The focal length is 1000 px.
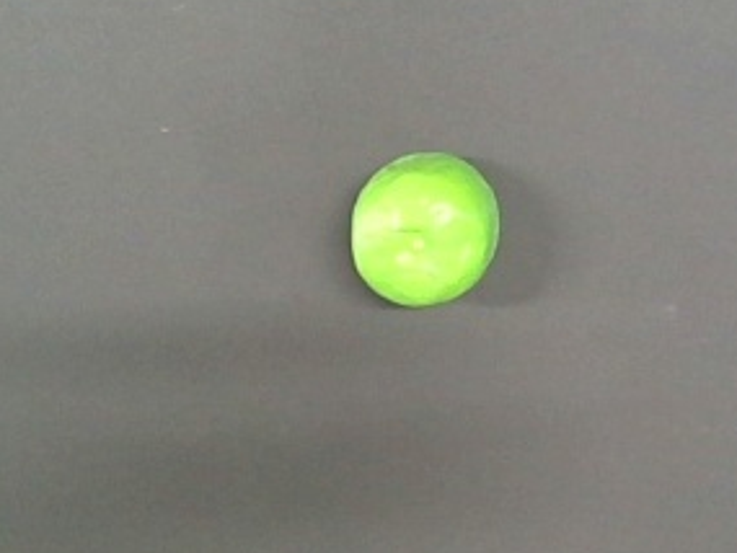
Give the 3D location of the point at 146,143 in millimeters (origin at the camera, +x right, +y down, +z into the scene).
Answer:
(-118, -71, 559)

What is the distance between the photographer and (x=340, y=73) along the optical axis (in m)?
0.534

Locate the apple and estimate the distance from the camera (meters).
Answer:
(425, 226), 0.478 meters

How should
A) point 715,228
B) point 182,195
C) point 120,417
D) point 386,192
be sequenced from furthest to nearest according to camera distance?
point 120,417
point 182,195
point 715,228
point 386,192

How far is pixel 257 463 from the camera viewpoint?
59.6 centimetres

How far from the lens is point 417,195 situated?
479 mm

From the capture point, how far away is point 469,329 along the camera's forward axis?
0.557 metres

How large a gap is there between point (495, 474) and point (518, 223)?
0.487 ft

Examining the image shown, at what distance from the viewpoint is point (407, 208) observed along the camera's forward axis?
47.9cm

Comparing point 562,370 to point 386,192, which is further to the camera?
point 562,370

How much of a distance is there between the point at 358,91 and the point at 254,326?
0.474 ft

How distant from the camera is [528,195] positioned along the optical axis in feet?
1.752

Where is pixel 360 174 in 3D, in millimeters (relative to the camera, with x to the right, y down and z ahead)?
(-3, -55, 545)

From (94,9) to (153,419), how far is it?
9.06 inches

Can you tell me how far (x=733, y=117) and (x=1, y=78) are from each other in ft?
1.277

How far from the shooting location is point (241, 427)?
592mm

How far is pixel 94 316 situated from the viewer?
0.588 metres

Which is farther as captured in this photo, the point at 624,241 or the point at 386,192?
the point at 624,241
